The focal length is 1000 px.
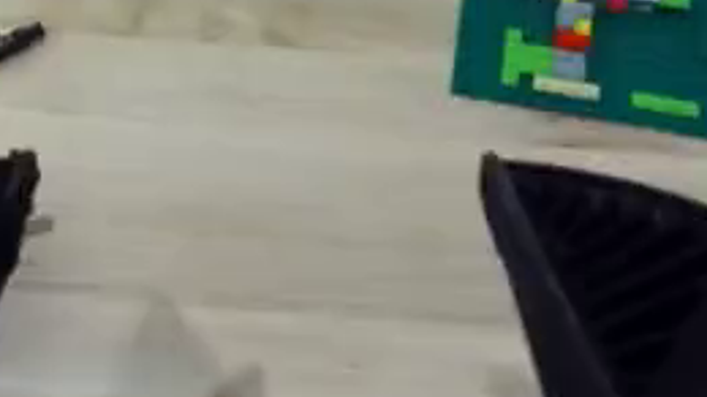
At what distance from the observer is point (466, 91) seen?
50.4 centimetres

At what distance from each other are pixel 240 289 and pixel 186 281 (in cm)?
2.5

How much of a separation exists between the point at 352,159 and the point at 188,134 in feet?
0.266

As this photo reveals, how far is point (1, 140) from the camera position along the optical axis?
47.4 cm

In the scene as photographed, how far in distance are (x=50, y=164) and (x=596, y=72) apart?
275 mm

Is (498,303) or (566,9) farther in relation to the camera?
(566,9)

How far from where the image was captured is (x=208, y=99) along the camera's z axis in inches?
19.37

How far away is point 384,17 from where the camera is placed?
517 mm

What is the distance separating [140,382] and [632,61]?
288mm

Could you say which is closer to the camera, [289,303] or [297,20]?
[289,303]

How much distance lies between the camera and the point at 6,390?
1.432 ft

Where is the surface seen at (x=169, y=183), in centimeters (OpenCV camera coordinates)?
(-8.9, -0.7, 47.6)

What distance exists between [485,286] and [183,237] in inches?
5.56

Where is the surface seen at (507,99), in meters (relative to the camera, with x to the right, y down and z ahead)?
(0.075, -0.050, 0.504)

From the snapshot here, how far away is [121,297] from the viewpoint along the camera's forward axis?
0.455 meters

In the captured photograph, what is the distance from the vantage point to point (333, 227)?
0.476m

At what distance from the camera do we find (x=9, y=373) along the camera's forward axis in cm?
43.9

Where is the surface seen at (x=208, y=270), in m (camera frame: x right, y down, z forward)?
(-0.068, 0.033, 0.463)

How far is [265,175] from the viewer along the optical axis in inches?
18.96

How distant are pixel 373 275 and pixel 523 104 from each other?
0.117 m
